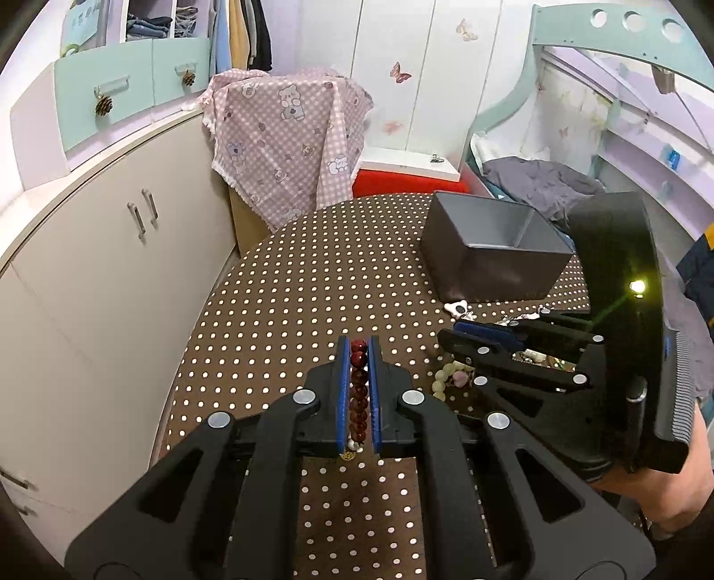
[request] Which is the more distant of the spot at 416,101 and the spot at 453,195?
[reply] The spot at 416,101.
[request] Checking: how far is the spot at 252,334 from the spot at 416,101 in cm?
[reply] ~162.8 centimeters.
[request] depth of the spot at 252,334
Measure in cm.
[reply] ~20.0 centimeters.
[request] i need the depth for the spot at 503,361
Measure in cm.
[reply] ~13.0 centimeters.
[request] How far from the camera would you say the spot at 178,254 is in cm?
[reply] ~74.3 centimeters.
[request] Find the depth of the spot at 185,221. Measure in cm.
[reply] ~75.8 centimeters.
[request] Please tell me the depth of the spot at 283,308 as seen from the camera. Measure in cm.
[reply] ~22.1 centimeters.
